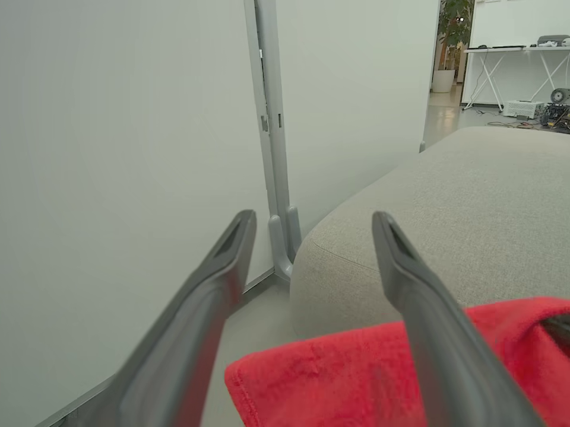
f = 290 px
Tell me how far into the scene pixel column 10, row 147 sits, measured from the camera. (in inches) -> About 15.2 in.
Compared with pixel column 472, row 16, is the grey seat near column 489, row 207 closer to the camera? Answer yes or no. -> Yes.
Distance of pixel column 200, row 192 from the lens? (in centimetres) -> It's 61.3 cm away.
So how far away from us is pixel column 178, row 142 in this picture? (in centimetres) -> It's roughly 54.9 cm from the lens.
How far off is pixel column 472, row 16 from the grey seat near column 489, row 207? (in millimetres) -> ~3966 mm
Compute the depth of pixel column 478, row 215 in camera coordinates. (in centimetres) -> Roughly 44.6 cm.
